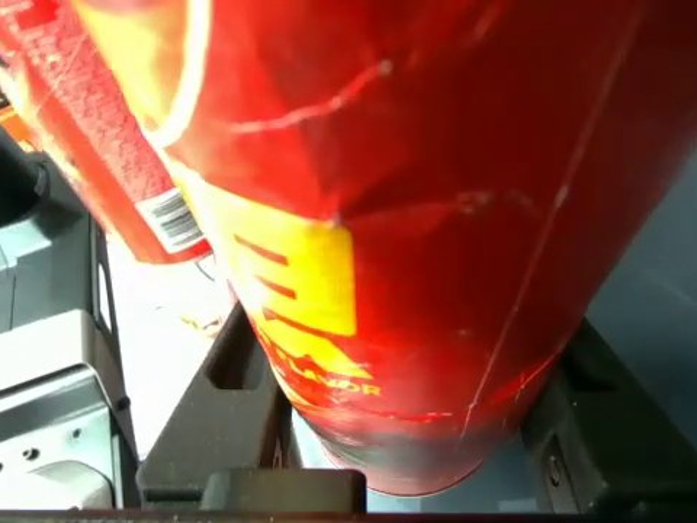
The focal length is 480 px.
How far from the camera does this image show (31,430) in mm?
367

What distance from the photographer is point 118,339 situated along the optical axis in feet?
1.41

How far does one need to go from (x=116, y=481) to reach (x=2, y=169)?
28.0 cm

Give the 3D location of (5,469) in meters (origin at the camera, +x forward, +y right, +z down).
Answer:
(0.352, -0.250, 0.152)

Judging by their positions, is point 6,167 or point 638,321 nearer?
point 638,321

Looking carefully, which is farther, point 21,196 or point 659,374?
point 21,196

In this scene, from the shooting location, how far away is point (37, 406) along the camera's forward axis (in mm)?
367

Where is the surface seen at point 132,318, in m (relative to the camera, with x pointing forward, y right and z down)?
(0.442, -0.198, 0.053)

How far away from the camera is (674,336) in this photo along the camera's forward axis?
0.672ft

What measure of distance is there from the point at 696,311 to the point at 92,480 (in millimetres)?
376

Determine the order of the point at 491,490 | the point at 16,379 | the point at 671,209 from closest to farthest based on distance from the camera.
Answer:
the point at 491,490
the point at 671,209
the point at 16,379

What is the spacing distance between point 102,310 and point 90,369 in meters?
0.06

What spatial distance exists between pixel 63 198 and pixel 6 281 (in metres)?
0.09

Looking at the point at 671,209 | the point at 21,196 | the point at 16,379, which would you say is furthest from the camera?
the point at 21,196

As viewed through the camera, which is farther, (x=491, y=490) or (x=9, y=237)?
(x=9, y=237)

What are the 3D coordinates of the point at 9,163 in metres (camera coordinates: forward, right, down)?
(0.417, -0.294, -0.085)

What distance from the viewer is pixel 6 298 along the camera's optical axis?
40.5 centimetres

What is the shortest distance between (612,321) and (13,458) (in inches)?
16.24

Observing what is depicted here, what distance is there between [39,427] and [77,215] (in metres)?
0.19

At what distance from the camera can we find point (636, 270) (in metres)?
0.23

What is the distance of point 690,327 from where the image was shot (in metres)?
0.21

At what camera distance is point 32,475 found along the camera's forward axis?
13.38 inches

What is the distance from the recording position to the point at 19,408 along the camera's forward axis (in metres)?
0.36
